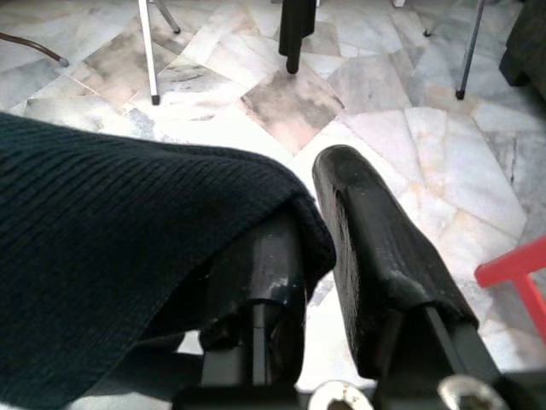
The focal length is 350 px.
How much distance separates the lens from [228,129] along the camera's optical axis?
1016mm

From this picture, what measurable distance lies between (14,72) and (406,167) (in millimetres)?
1303

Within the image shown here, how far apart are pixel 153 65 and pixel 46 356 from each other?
1.121 metres

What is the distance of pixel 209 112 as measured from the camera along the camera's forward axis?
1056mm

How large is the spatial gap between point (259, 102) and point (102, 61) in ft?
1.961

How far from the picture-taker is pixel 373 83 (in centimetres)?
114.2

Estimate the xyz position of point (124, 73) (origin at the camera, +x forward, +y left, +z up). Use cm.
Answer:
(116.8, 50.3, 43.9)

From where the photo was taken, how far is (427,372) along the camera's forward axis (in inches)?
2.52

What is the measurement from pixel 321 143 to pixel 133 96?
2.034 feet

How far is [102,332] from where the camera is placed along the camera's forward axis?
62 mm

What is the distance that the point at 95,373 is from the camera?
6.4cm

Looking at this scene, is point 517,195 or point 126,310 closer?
point 126,310

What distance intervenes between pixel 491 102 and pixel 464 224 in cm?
49.8

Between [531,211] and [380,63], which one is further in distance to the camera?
[380,63]

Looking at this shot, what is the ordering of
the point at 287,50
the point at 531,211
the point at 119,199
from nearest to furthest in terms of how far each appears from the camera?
the point at 119,199, the point at 531,211, the point at 287,50

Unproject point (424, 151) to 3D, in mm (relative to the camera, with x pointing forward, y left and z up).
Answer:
(977, -436, 143)

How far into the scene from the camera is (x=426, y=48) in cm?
125.6

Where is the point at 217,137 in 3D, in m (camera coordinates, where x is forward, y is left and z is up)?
(0.995, 0.157, 0.184)

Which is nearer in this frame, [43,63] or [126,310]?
[126,310]

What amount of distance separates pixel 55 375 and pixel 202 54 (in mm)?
1317

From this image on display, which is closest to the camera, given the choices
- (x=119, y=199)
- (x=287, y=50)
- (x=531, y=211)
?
(x=119, y=199)

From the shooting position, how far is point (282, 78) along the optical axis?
1156 mm

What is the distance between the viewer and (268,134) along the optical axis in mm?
1003
